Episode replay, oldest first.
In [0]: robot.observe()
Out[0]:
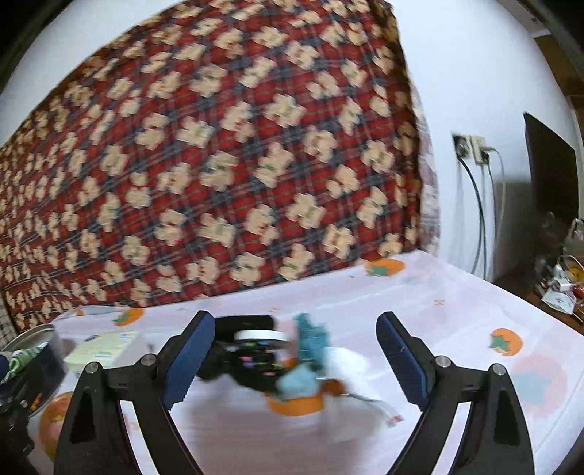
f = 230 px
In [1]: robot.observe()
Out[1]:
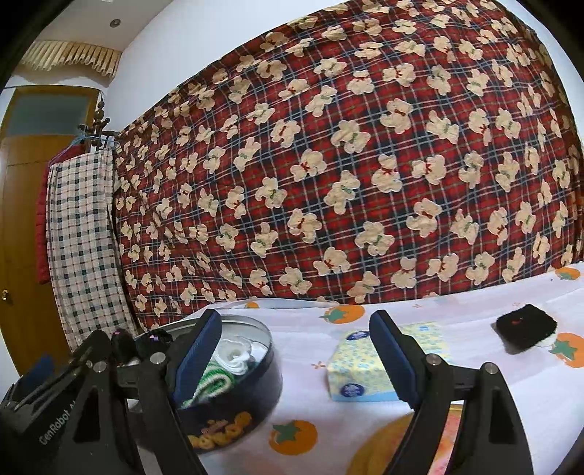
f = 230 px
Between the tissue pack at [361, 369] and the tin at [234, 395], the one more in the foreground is the tin.
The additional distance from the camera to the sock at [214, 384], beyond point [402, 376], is 8.3 centimeters.
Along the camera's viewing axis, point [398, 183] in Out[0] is 45.5 centimeters out.
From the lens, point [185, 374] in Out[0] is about 7.4 centimeters away.
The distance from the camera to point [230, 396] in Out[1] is 16.2 centimeters.
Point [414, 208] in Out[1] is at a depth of 38.1 centimeters.
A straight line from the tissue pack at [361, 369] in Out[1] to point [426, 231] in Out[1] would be 30.9 centimeters long.
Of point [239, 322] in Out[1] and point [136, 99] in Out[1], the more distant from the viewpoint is point [136, 99] in Out[1].
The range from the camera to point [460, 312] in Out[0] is 24.4 centimeters.
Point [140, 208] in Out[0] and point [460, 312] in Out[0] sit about 59.3 centimeters from each other.
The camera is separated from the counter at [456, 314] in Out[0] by 24.6 centimeters.
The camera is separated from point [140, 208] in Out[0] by 37.9 centimeters.
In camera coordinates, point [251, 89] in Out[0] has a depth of 34.9 centimeters.
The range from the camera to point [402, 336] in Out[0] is 8.4 centimeters.
